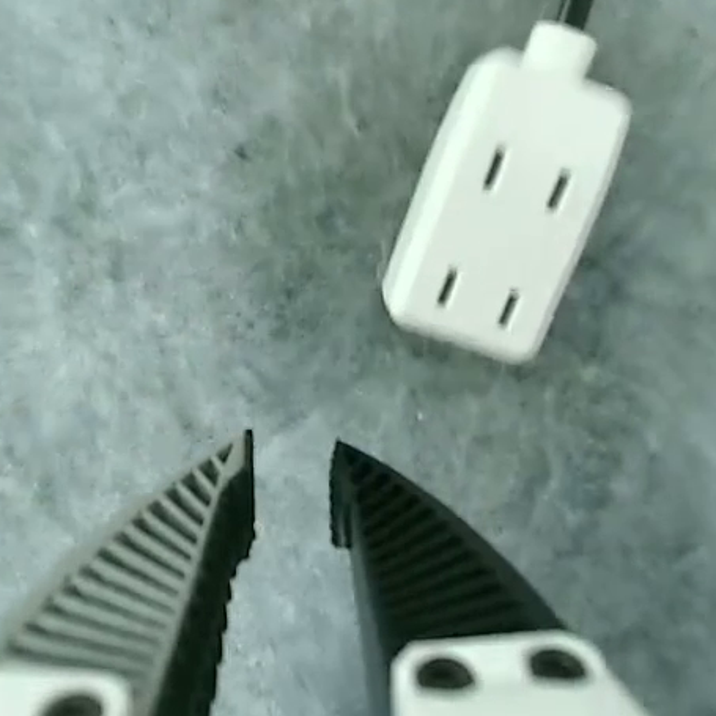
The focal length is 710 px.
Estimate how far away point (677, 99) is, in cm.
12.4
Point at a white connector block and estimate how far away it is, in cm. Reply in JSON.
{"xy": [520, 169], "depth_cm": 10.8}
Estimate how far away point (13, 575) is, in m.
0.142
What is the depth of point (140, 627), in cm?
8.0
